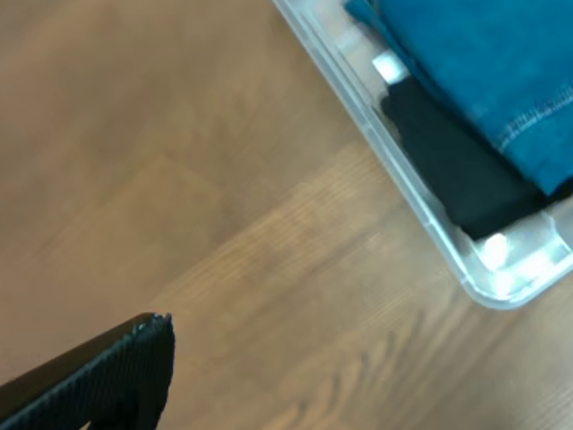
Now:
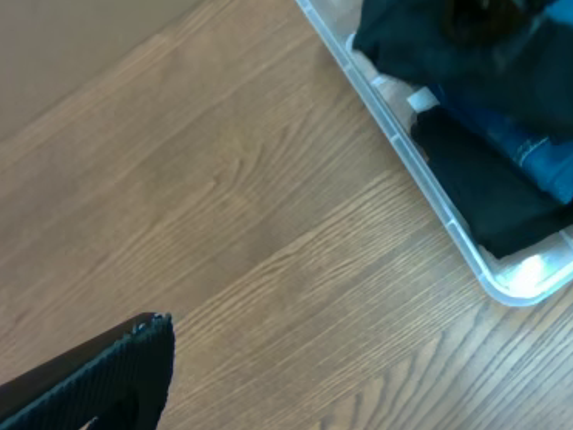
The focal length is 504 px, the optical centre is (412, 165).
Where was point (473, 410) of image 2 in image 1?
[452, 387]
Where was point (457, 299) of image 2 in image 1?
[434, 279]
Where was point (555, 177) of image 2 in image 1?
[538, 166]
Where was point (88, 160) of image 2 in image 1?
[21, 133]
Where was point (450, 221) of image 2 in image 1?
[428, 220]
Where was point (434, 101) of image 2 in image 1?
[406, 71]
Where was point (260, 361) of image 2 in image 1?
[232, 346]
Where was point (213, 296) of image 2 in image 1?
[177, 281]
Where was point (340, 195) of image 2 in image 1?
[306, 171]
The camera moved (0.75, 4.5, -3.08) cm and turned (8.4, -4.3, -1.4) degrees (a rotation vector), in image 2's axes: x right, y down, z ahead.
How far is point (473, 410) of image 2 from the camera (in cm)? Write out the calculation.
In image 1: (452, 387)
Lens distortion: small
With the camera's turn undone = (452, 387) rotated by (-8.4, 4.3, 1.4) degrees = (488, 486)
Disparity in y = 486 - 410 = 76 px
Pixels from centre = 486 - 165 = 321 px
Depth = (focal length * move down - pixels from centre * move ahead) / disparity = (504 * 4.5 - 321 * (-3.08)) / 76 = (2268 - (-988.68)) / 76 = 3256.68 / 76 = 42.9 cm
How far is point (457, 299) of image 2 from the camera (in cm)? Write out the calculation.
In image 1: (434, 279)
Lens distortion: small
With the camera's turn undone = (434, 279) rotated by (-8.4, 4.3, 1.4) degrees = (470, 362)
Disparity in y = 362 - 299 = 63 px
Pixels from centre = 362 - 165 = 197 px
Depth = (focal length * move down - pixels from centre * move ahead) / disparity = (504 * 4.5 - 197 * (-3.08)) / 63 = (2268 - (-606.76)) / 63 = 2874.76 / 63 = 45.6 cm
